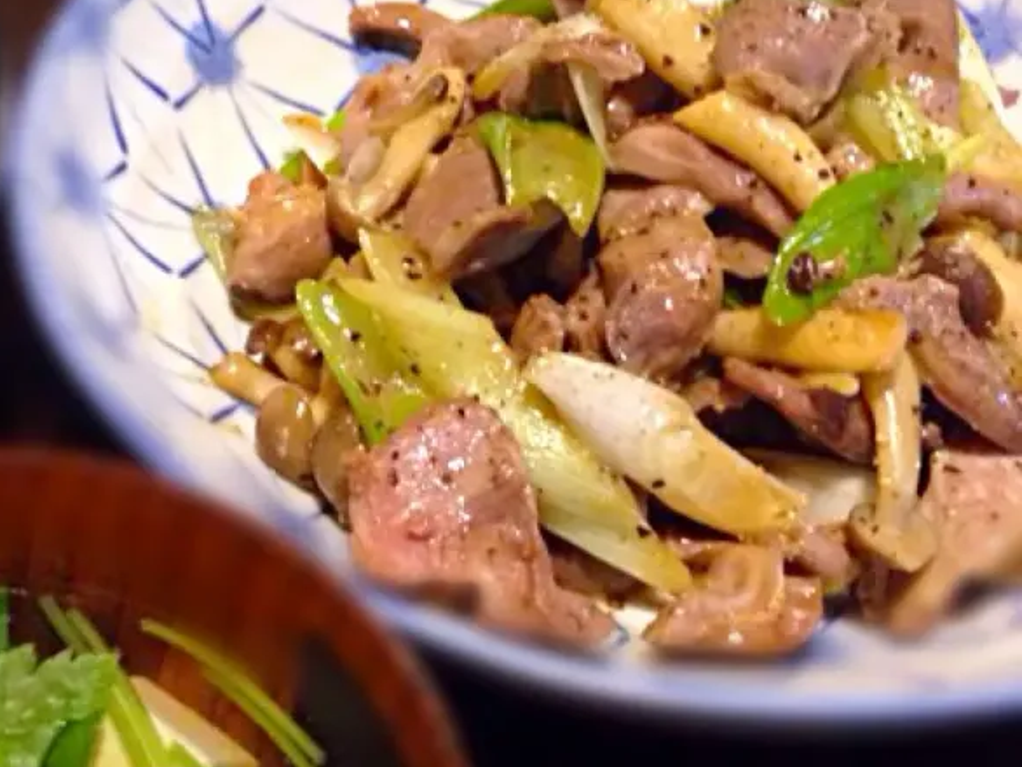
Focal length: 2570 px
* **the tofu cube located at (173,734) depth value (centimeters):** 28.6
